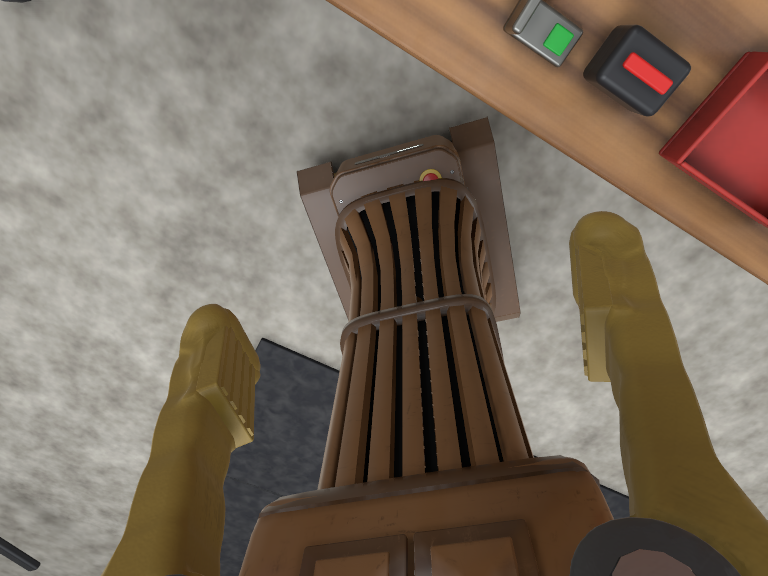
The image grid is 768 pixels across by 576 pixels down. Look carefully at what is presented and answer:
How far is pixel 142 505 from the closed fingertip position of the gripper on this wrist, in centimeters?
8.3

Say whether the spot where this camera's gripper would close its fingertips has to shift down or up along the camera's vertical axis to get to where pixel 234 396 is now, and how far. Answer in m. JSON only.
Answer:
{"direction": "down", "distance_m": 0.024}

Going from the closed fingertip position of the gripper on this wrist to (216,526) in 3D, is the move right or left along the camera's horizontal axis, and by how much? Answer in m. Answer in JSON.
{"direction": "left", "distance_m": 0.039}

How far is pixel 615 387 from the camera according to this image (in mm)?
87

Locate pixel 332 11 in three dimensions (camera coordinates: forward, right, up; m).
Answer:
(0.949, -0.113, 0.604)

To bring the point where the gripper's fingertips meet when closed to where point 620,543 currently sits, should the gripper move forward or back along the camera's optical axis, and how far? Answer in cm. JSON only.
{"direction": "back", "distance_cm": 8.4}

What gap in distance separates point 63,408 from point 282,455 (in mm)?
828

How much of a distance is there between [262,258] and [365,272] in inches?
20.87

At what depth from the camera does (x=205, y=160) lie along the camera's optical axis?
112.5cm

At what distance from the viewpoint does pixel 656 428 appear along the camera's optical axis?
6.5 centimetres

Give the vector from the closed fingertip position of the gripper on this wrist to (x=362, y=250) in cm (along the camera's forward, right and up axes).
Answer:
(76.3, -4.9, 8.1)

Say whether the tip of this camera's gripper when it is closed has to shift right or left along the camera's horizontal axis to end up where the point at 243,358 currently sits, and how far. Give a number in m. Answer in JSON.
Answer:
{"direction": "left", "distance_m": 0.048}

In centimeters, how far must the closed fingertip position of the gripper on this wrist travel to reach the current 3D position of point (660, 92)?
28.3

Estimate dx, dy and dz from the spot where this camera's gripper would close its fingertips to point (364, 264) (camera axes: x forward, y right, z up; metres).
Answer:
(0.728, -0.044, 0.050)

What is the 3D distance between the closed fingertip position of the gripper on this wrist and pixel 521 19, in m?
0.247

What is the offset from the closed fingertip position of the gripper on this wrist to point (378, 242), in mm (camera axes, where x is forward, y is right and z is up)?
(759, -16, 97)

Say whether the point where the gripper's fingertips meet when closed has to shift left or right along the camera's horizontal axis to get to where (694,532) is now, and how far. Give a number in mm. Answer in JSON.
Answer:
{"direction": "right", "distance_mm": 33}

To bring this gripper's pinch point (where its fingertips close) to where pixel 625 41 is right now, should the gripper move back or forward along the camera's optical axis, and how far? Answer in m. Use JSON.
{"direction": "forward", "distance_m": 0.153}

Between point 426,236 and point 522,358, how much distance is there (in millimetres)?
750

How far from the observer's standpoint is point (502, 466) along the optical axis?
405 mm
